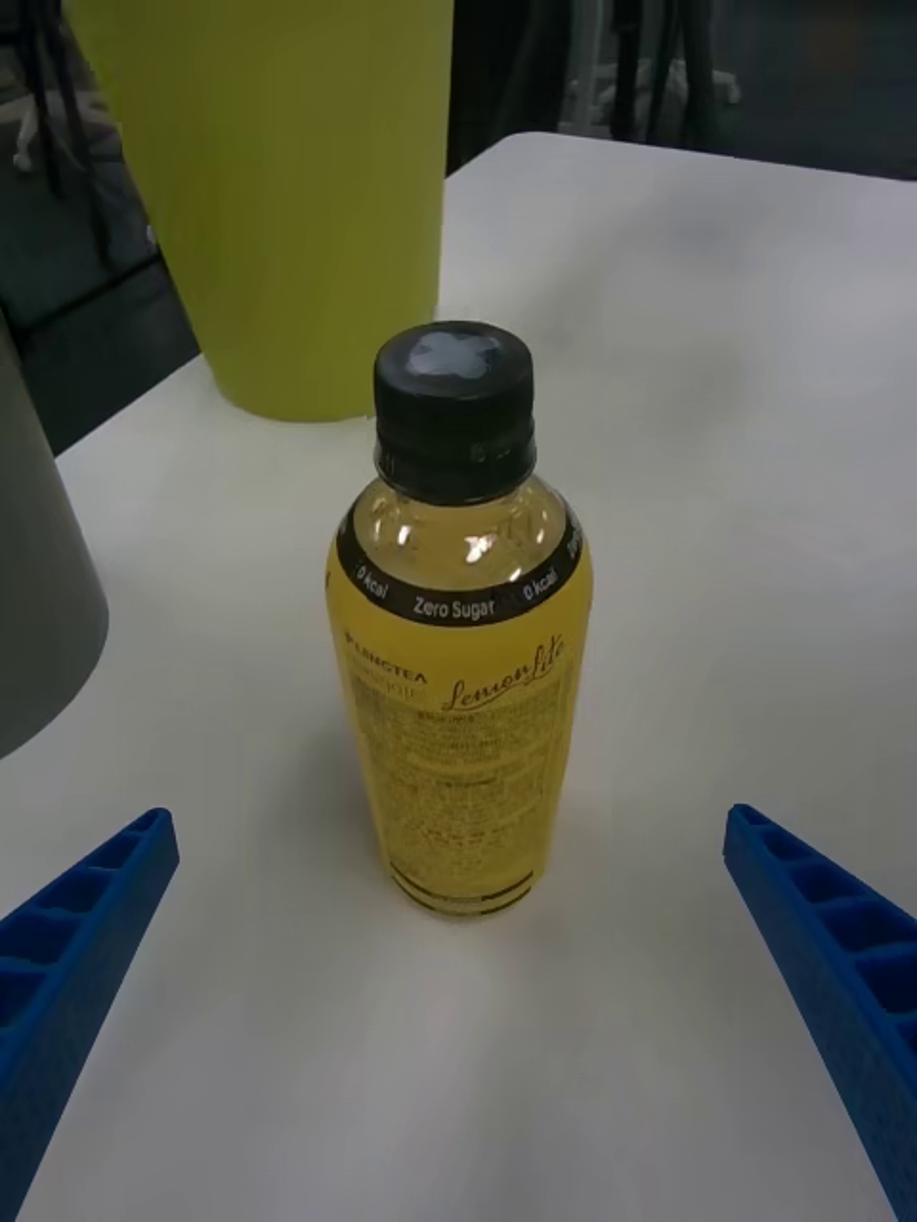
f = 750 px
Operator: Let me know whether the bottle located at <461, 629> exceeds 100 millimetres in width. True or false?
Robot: False
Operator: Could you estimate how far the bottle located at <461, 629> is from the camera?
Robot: Approx. 15.2 centimetres
